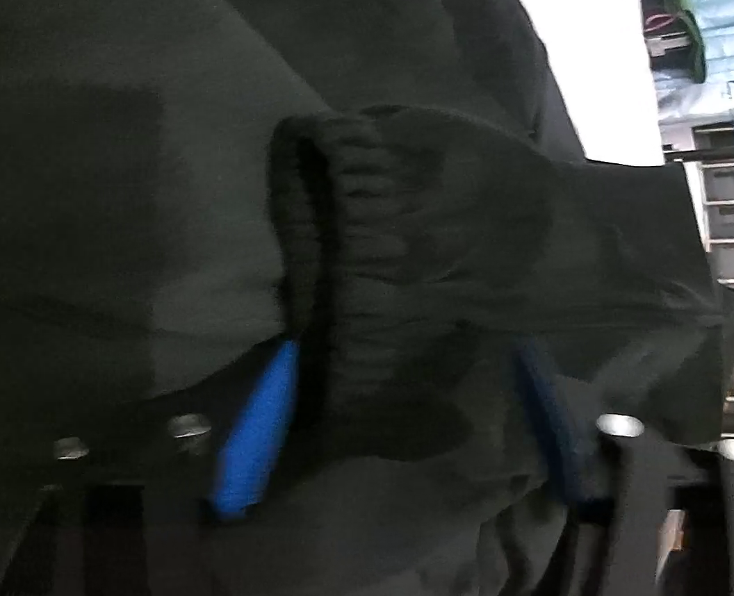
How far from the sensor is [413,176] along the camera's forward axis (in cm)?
12.8

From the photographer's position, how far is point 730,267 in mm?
1001

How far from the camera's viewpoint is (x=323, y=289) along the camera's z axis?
0.117 meters

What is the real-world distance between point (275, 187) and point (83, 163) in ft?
0.173

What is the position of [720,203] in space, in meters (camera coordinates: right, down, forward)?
(1.129, -0.266, 1.001)

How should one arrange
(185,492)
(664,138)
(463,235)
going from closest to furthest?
(185,492)
(463,235)
(664,138)

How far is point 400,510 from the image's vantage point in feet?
0.442

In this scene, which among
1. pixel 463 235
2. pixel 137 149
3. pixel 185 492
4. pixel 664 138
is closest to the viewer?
pixel 185 492

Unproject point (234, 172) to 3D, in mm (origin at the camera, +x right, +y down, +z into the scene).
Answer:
(-34, -30, 100)

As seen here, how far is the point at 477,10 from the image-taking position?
0.591ft

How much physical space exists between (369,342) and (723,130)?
1.427 m

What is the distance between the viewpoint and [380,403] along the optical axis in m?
0.126

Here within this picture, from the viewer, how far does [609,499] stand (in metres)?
0.057

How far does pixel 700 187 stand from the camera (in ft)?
3.294

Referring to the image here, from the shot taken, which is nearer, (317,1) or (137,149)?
(137,149)

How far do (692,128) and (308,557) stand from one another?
140.6cm

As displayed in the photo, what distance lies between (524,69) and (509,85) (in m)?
0.030

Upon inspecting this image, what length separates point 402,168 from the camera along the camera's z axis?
4.97 inches

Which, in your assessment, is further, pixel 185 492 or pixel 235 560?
pixel 235 560

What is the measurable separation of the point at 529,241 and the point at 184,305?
0.388 feet

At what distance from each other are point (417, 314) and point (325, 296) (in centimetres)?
3.1

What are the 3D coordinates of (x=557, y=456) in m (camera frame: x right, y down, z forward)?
(0.034, 0.030, 0.069)

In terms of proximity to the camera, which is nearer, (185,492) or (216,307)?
(185,492)
